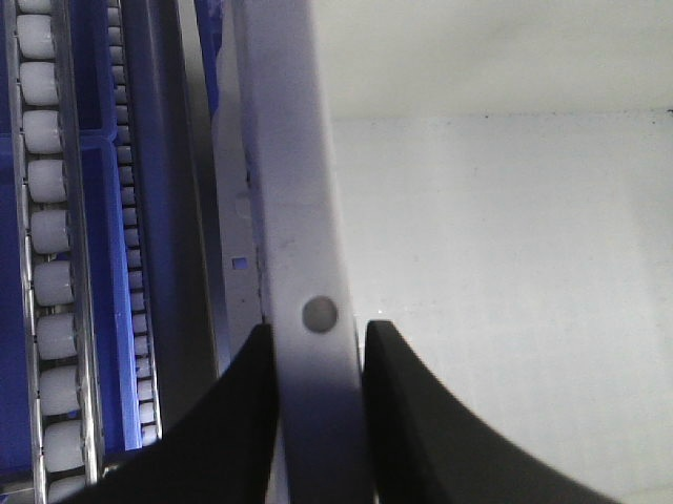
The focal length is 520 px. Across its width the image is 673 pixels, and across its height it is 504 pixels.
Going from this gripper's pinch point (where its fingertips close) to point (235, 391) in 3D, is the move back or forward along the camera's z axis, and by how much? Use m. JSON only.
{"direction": "back", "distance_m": 0.034}

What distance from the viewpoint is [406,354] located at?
0.101 metres

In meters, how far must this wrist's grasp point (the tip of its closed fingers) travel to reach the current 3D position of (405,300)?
0.204

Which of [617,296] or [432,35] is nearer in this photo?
[432,35]

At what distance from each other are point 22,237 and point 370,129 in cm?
22.0

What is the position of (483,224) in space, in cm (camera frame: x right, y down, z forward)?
(10.5, -0.3, 33.8)

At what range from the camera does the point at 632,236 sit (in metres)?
0.364

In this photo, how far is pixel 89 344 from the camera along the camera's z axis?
29.8 cm

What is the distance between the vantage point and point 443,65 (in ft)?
0.895

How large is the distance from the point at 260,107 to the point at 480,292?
261mm

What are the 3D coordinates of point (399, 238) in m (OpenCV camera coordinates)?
(0.048, 0.006, 0.323)

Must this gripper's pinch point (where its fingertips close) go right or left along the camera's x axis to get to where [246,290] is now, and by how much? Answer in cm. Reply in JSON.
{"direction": "left", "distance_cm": 3.8}

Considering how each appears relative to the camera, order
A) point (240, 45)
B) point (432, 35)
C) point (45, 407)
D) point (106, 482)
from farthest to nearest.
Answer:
point (45, 407) > point (432, 35) > point (240, 45) > point (106, 482)

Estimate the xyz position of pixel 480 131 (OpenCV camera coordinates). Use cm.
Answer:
(10.5, -6.5, 34.7)

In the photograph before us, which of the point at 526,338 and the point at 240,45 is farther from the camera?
the point at 526,338

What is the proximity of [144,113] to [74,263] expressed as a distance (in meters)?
0.105

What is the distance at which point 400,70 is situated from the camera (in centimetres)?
27.1

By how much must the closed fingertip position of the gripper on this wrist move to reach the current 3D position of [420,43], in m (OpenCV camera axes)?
(0.046, -0.118, 0.127)

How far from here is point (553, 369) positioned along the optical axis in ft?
1.094

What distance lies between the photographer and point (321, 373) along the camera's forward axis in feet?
0.310

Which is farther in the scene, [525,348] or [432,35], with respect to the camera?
[525,348]

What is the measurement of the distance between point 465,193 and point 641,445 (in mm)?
199

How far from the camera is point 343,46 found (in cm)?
23.5

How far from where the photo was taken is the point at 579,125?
0.368 meters

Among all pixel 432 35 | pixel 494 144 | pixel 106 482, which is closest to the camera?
pixel 106 482

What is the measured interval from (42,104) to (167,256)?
0.394ft

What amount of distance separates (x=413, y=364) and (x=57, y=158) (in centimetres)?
28.9
